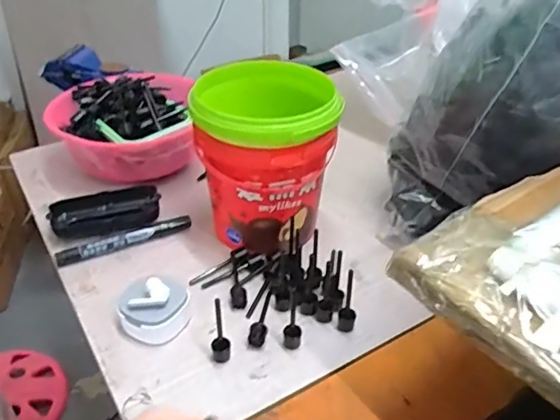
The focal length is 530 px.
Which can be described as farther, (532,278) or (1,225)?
(1,225)

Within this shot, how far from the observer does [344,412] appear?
0.382m

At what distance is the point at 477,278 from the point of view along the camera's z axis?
0.988 feet

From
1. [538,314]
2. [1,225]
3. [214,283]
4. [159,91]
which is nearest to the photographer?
[538,314]

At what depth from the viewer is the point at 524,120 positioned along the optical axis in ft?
1.304

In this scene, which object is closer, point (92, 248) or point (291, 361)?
point (291, 361)

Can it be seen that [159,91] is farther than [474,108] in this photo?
Yes

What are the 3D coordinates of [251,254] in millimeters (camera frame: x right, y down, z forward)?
(-28, 43, 510)

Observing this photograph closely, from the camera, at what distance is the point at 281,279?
483 mm

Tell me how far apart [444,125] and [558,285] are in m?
0.208

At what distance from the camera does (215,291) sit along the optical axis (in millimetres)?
485

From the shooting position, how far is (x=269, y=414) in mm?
386

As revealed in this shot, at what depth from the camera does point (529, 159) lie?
0.422 m

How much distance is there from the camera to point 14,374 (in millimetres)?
1232

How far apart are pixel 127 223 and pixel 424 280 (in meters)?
0.343

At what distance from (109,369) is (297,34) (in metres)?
1.597

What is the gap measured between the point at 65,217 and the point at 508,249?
43.4cm

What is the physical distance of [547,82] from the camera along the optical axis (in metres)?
0.369

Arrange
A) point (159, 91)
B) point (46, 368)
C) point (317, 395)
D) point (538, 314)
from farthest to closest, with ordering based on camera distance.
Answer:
1. point (46, 368)
2. point (159, 91)
3. point (317, 395)
4. point (538, 314)

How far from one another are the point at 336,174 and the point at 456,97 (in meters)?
0.331

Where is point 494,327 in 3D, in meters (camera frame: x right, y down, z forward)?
(0.114, 0.062, 0.280)

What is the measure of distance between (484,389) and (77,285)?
359 millimetres

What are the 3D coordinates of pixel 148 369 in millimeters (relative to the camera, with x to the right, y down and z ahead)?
(-104, 126, 418)
